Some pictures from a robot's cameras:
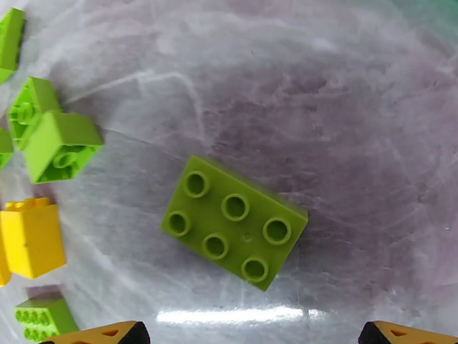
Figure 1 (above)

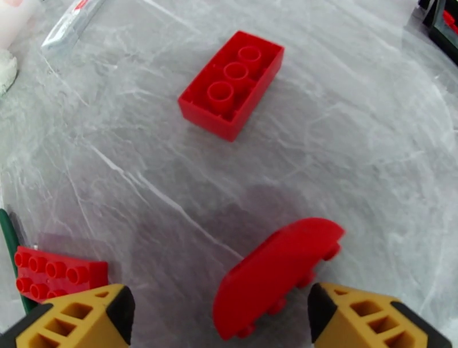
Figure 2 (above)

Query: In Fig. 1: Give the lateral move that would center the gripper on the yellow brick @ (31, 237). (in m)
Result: left: 0.124 m
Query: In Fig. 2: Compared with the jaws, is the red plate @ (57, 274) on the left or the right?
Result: left
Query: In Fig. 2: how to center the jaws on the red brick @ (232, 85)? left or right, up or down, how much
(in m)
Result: right: 0.003 m, then up: 0.073 m
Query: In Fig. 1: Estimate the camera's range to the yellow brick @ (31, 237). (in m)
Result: about 0.116 m
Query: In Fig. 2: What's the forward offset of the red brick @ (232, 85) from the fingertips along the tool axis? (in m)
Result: about 0.071 m
